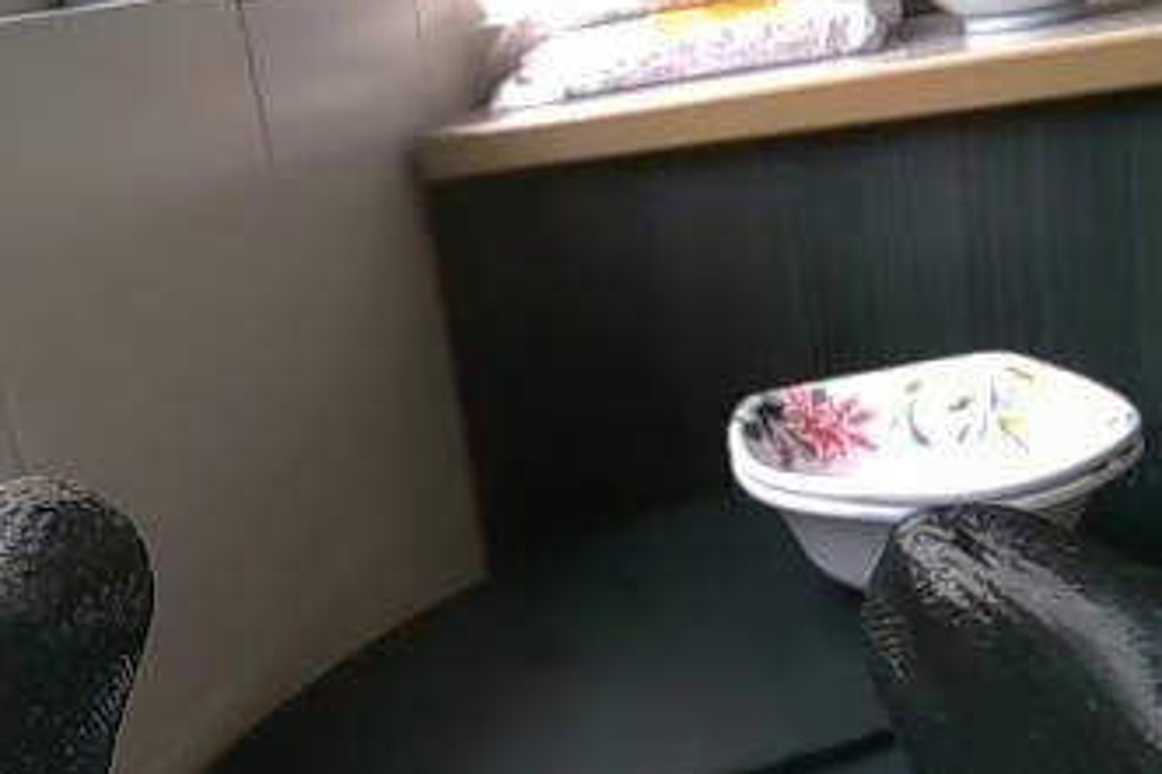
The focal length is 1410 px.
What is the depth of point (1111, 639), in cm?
7.3
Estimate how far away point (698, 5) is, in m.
0.771
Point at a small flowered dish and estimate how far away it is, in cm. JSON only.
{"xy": [960, 429], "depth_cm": 56.2}
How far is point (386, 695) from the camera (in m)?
0.514
